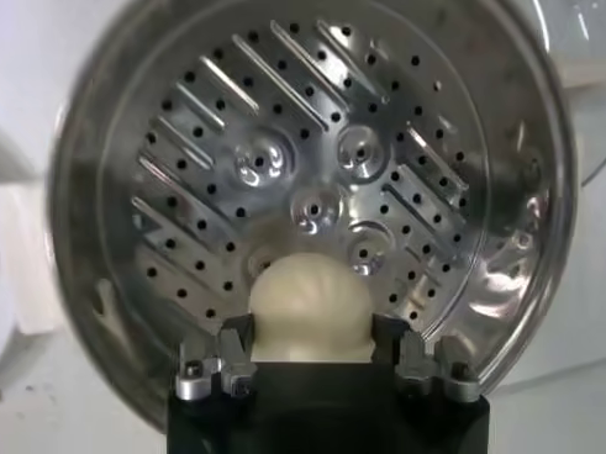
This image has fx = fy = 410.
Of the perforated tray at x=303, y=186 and the spot at x=77, y=66, the one sitting further away is the spot at x=77, y=66.
In camera coordinates, the spot at x=423, y=198 has a depth of 0.302 m.
The distance between the lens and the spot at x=38, y=62 is 0.346 m.
Looking through the camera, the spot at x=486, y=330 is about 0.279 m away.
The z-distance from the camera to the spot at x=532, y=392 is 0.539 m.
From the look of it, the spot at x=43, y=210 is 0.184 m from the camera.
